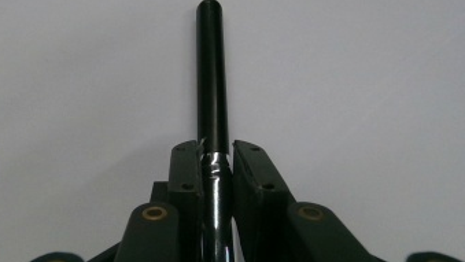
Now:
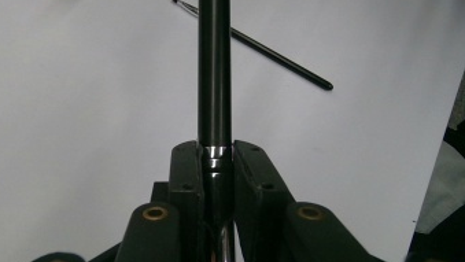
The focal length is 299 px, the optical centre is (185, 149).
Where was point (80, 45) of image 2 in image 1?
out of view
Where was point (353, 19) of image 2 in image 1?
out of view
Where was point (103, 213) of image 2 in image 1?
[182, 81]
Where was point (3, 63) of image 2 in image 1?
out of view
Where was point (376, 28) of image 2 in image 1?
out of view
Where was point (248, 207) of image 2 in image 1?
on the gripper
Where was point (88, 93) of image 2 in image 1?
out of view
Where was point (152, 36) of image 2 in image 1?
out of view
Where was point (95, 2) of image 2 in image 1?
out of view
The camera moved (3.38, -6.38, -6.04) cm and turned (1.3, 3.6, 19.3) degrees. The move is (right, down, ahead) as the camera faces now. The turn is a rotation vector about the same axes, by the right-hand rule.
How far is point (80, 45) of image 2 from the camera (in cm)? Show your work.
Same point in image 1: out of view, so can't triangulate
Depth ≈ 23.7 cm
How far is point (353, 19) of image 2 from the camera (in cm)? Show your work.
Same point in image 1: out of view, so can't triangulate
Depth ≈ 24.3 cm
